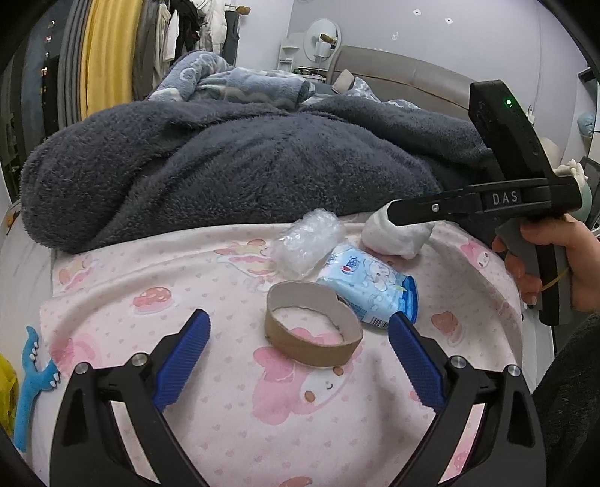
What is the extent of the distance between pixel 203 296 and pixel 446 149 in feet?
1.134

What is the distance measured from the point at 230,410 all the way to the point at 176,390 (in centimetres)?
3.4

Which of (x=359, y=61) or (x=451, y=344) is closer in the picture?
(x=451, y=344)

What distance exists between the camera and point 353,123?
33.5 cm

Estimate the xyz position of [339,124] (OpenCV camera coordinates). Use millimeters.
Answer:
(57, -173, 285)

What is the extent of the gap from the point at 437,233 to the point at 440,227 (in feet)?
0.067

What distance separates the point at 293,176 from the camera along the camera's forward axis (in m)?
0.204

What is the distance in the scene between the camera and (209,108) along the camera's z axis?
22.4 centimetres

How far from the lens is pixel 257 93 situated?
41.4 centimetres

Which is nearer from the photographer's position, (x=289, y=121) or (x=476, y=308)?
(x=476, y=308)

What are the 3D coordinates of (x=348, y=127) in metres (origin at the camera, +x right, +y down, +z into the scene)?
(0.069, -0.167, 0.283)

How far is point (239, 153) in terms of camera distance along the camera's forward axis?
0.189 metres

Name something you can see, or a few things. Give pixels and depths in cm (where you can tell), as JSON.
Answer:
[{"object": "blue tissue packet", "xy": [369, 289], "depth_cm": 14.3}, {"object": "pink printed bedsheet", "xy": [233, 431], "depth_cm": 8.0}, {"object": "thick dark grey fleece blanket", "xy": [233, 169], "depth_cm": 18.2}, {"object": "cardboard tape ring", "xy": [313, 330]}, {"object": "blue patterned blanket", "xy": [240, 82], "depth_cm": 40.0}, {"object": "white crumpled wad", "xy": [398, 238], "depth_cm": 17.9}]

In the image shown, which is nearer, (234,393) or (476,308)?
(234,393)

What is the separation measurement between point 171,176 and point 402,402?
0.224m

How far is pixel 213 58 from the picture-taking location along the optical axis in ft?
1.319

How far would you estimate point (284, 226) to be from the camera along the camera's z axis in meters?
0.203

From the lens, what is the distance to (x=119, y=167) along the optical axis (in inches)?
5.22
